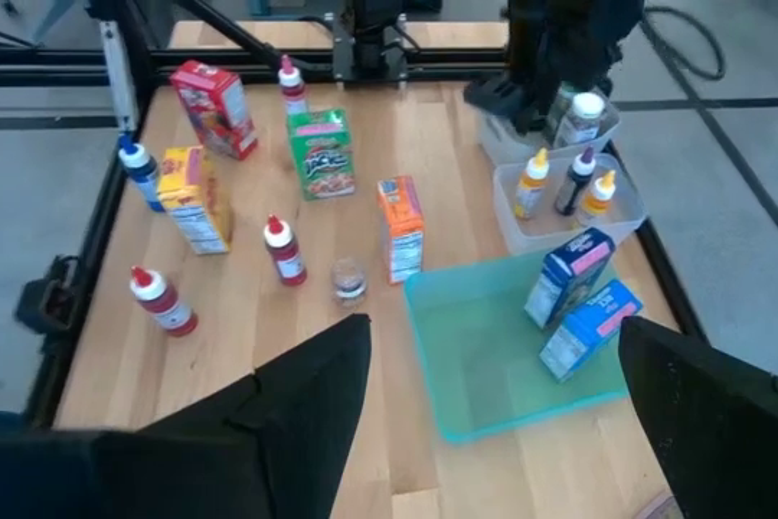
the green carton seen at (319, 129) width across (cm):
7.2
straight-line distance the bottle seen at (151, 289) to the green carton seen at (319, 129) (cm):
25.4
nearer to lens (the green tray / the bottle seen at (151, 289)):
bottle
